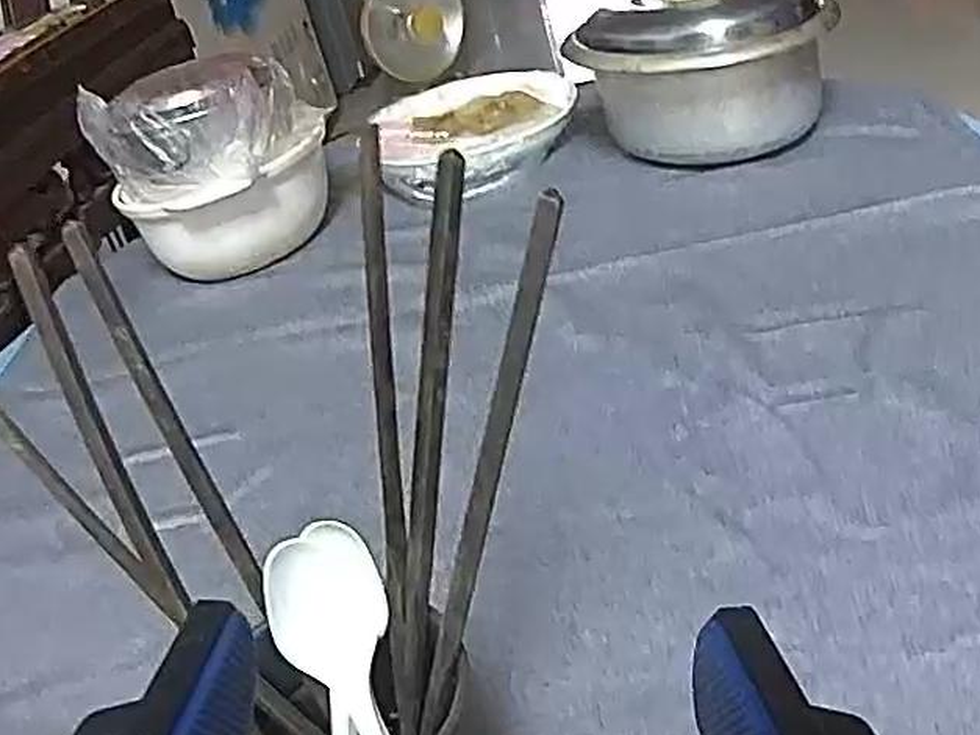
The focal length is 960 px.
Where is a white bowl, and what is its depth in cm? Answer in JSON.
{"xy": [261, 221], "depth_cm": 72.5}
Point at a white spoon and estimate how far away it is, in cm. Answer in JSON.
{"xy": [322, 574], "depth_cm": 27.4}
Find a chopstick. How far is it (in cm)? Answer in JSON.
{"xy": [391, 504], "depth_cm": 26.8}
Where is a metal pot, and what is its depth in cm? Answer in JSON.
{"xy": [713, 66], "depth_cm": 64.2}
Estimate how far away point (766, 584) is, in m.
0.38
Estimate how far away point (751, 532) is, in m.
0.40
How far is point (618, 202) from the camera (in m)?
0.69
